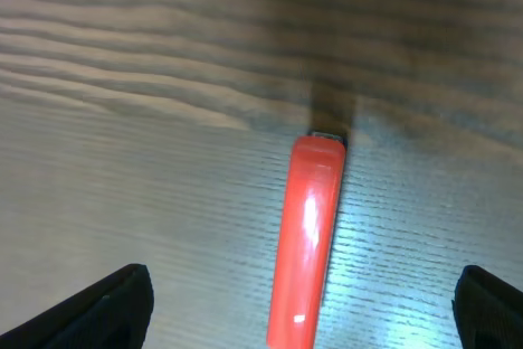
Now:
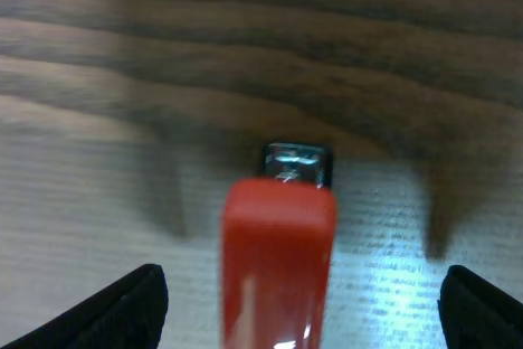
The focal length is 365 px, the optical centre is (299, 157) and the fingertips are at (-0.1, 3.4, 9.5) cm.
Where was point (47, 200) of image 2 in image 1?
[176, 161]
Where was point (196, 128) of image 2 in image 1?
[273, 122]
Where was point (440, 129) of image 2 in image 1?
[407, 131]
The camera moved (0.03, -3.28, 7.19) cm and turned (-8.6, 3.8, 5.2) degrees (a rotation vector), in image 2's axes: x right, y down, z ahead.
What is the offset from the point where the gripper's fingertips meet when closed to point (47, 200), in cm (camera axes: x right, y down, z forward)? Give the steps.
Same point in image 1: (176, 161)
Lens distortion: small
Corrected for the turn = (176, 161) rotated by (8.6, -3.8, -5.2) degrees = (146, 118)
Disparity in x = 146 - 47 = 99 px
Pixels from centre = 146 - 299 = -153 px
Depth = (focal length * move right - pixels from centre * move ahead) / disparity = (365 * 0.03 - (-153) * 7.19) / 99 = (10.95 - (-1100.07)) / 99 = 1111.02 / 99 = 11.2 cm
Right of the camera ~ -7.9 cm
Down from the camera ~ 1.4 cm
Offset = (right, down, depth) - fingertips = (-7.9, 1.4, 11.2) - (-0.1, 3.4, 9.5) = (-7.8, -2.0, 1.7) cm
Between the fingers? no
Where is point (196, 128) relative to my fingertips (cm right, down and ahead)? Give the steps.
Same point in image 1: (273, 122)
Lens distortion: small
Corrected for the turn = (273, 122) rotated by (8.6, -3.8, -5.2) degrees = (242, 69)
Disparity in y = 69 - 128 = -59 px
Pixels from centre = 69 - 157 = -88 px
Depth = (focal length * move down - pixels from centre * move ahead) / disparity = (365 * (-3.28) - (-88) * 7.19) / (-59) = (-1197.2 - (-632.72)) / (-59) = -564.48 / (-59) = 9.6 cm
Right of the camera = (x - centre x) * depth / focal length = (196 - 299) * 9.6 / 365 = -2.7 cm
Down from the camera = (y - centre y) * depth / focal length = (128 - 157) * 9.6 / 365 = -0.8 cm
Offset = (right, down, depth) - fingertips = (-2.7, -0.8, 9.6) - (-0.1, 3.4, 9.5) = (-2.6, -4.2, 0.1) cm
Between the fingers? no
